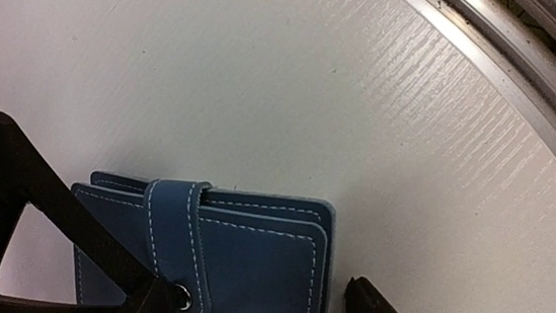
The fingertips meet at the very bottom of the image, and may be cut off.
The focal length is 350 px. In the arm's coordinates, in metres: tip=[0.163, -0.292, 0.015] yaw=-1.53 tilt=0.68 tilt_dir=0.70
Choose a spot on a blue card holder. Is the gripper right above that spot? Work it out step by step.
Blue card holder: at (249, 255)
Where the gripper would land: (256, 298)
Gap right in the picture ≈ -0.001 m
Gap up in the picture ≈ 0.014 m
Picture right, in the arm's axes = (cos(yaw), sin(yaw)) = (cos(-1.53), sin(-1.53)) = (0.041, -0.999)
Picture up, in the arm's axes = (-sin(yaw), cos(yaw)) = (0.999, 0.041)
Move = gap right * picture right + gap up * picture up = -0.001 * (0.041, -0.999) + 0.014 * (0.999, 0.041) = (0.014, 0.002) m
New position = tip + move = (0.163, -0.292) + (0.014, 0.002) = (0.177, -0.290) m
Length of the move = sqrt(0.014^2 + 0.002^2) = 0.014 m
Lined up (within 0.02 m)? 0.014 < 0.02, so yes
